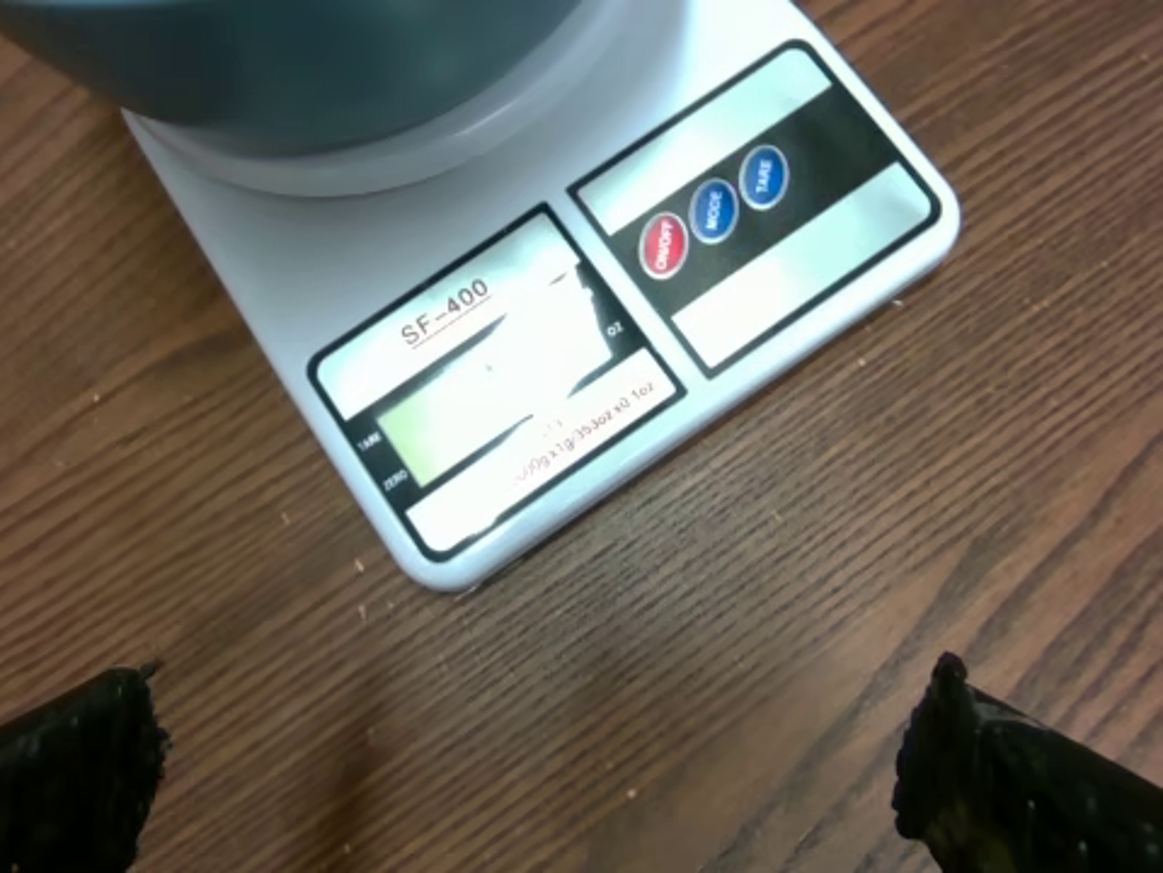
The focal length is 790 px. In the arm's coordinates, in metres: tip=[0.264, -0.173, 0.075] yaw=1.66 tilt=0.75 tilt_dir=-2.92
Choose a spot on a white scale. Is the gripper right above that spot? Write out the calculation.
White scale: pixel (534, 277)
Where the gripper would land: (586, 697)
Gap right in the picture ≈ -0.011 m
Gap up in the picture ≈ 0.092 m
Picture right, in the arm's axes = (cos(yaw), sin(yaw)) = (cos(1.66), sin(1.66)) = (-0.089, 0.996)
Picture up, in the arm's axes = (-sin(yaw), cos(yaw)) = (-0.996, -0.089)
Move = gap right × picture right + gap up × picture up = -0.011 × (-0.089, 0.996) + 0.092 × (-0.996, -0.089) = (-0.091, -0.019) m
Target = tip + move = (0.264, -0.173) + (-0.091, -0.019) = (0.173, -0.192) m
Length of the move = √((-0.091)² + (-0.019)²) = 0.093 m
Lined up (within 0.02 m)? 0.093 ≥ 0.02, so no
